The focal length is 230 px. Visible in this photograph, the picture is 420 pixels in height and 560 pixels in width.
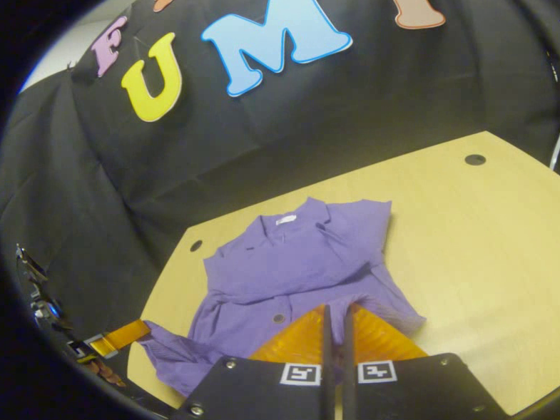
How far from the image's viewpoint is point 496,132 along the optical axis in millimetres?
394

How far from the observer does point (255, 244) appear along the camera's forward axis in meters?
0.522

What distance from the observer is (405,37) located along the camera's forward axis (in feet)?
1.096

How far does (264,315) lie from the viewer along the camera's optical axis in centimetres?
34.5

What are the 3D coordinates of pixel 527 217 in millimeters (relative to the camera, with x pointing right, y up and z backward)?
(389, -20, -204)

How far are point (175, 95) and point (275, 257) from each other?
0.609 metres

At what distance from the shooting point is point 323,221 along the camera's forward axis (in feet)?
1.563

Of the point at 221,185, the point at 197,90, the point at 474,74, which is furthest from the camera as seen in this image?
the point at 221,185

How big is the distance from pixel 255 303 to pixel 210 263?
23.0cm

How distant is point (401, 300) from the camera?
24.7 centimetres

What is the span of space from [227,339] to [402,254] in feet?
1.106

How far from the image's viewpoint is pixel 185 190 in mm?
784

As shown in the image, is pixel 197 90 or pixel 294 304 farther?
pixel 197 90

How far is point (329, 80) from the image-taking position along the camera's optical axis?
0.457m

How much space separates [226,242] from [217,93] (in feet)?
1.534

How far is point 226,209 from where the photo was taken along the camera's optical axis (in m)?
0.795

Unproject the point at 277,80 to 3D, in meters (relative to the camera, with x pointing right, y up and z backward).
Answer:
(-0.027, 0.358, -0.487)

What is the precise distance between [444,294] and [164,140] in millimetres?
861

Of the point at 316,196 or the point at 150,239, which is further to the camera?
the point at 150,239

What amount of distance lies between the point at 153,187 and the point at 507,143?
3.901 ft

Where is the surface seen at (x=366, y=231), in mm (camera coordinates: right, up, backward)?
(144, -42, -363)

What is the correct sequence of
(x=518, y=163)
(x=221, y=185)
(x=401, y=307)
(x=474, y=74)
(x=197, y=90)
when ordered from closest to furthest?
(x=401, y=307), (x=518, y=163), (x=474, y=74), (x=197, y=90), (x=221, y=185)

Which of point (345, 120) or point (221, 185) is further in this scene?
point (221, 185)
